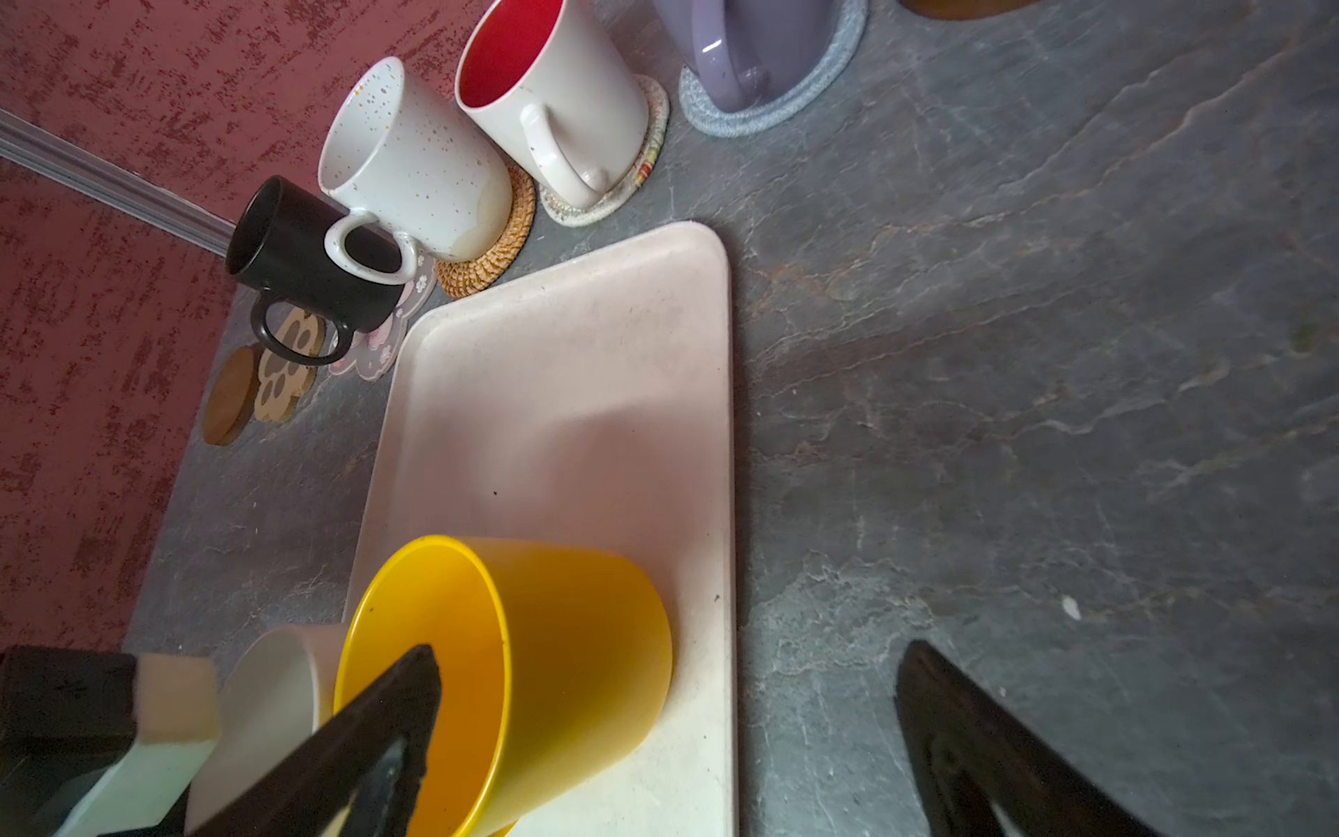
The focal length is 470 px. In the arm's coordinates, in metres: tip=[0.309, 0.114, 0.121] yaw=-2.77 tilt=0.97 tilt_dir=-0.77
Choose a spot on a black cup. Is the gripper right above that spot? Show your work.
Black cup: at (281, 263)
Going straight down, the gripper lands at: (805, 640)
Error right in the image ≈ -0.324 m
Error up in the image ≈ 0.230 m
Image right, in the arm's axes = (cos(yaw), sin(yaw)) = (cos(-2.77), sin(-2.77)) = (-0.932, -0.363)
Image up, in the arm's axes = (-sin(yaw), cos(yaw)) = (0.363, -0.932)
Move = error right · image right + error up · image up = -0.324 · (-0.932, -0.363) + 0.230 · (0.363, -0.932) = (0.385, -0.097) m
Target = tip + move = (0.309, 0.114) + (0.385, -0.097) = (0.694, 0.017) m
Distance to move = √(0.385² + (-0.097)²) = 0.397 m
Lined up (within 0.02 m)? 0.397 ≥ 0.02, so no
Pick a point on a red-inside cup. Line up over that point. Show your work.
Red-inside cup: at (485, 79)
Going straight down, the gripper lands at: (805, 640)
Error right in the image ≈ -0.129 m
Error up in the image ≈ 0.281 m
Image right, in the arm's axes = (cos(yaw), sin(yaw)) = (cos(-2.77), sin(-2.77)) = (-0.932, -0.363)
Image up, in the arm's axes = (-sin(yaw), cos(yaw)) = (0.363, -0.932)
Move = error right · image right + error up · image up = -0.129 · (-0.932, -0.363) + 0.281 · (0.363, -0.932) = (0.222, -0.215) m
Target = tip + move = (0.309, 0.114) + (0.222, -0.215) = (0.531, -0.101) m
Distance to move = √(0.222² + (-0.215)²) = 0.309 m
Lined up before moving (within 0.02 m)? 0.309 ≥ 0.02, so no
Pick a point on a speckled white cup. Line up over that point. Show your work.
Speckled white cup: at (411, 167)
Going straight down, the gripper lands at: (805, 640)
Error right in the image ≈ -0.180 m
Error up in the image ≈ 0.242 m
Image right, in the arm's axes = (cos(yaw), sin(yaw)) = (cos(-2.77), sin(-2.77)) = (-0.932, -0.363)
Image up, in the arm's axes = (-sin(yaw), cos(yaw)) = (0.363, -0.932)
Move = error right · image right + error up · image up = -0.180 · (-0.932, -0.363) + 0.242 · (0.363, -0.932) = (0.256, -0.160) m
Target = tip + move = (0.309, 0.114) + (0.256, -0.160) = (0.565, -0.046) m
Distance to move = √(0.256² + (-0.160)²) = 0.302 m
Lined up before moving (within 0.02 m)? 0.302 ≥ 0.02, so no
